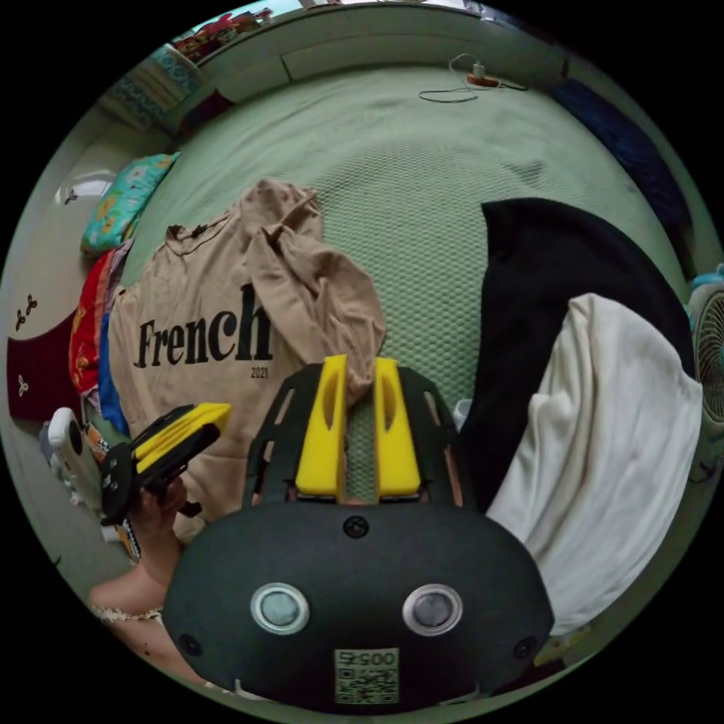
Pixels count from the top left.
### what depth is point (298, 201) at
roughly 230mm

### How far away from the viewer does point (185, 354) sit?
roughly 270mm

### Estimate the distance that separates point (472, 415) and point (298, 201).
roughly 322mm

### I'm trying to figure out if point (410, 285) or point (516, 493) is closer to the camera. Which?
point (516, 493)

### i need the depth for point (472, 415)
roughly 118mm

### In the actual world, point (380, 179) is how far from point (185, 354)?
roughly 396mm

